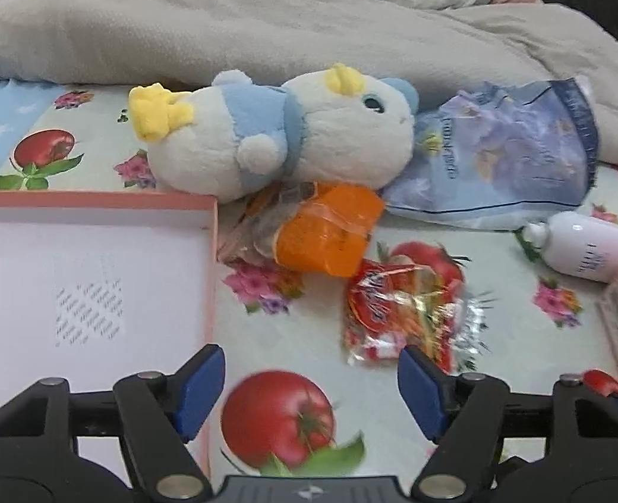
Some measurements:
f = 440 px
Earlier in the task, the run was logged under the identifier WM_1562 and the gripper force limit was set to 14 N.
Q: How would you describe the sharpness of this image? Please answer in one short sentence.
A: The image is somewhat soft, with little fine detail visible.
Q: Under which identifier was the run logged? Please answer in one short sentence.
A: The run was logged under the identifier WM_1562.
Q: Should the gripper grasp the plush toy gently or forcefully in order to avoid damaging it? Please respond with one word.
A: Gently
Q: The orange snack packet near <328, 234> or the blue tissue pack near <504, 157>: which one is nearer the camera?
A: The orange snack packet sits closer.
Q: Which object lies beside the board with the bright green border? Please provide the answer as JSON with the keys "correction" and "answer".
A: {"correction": "The border of the board is pink, not bright green.", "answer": "a crumpled orange packet"}
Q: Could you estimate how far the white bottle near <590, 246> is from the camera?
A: I'd estimate 34.2 cm.
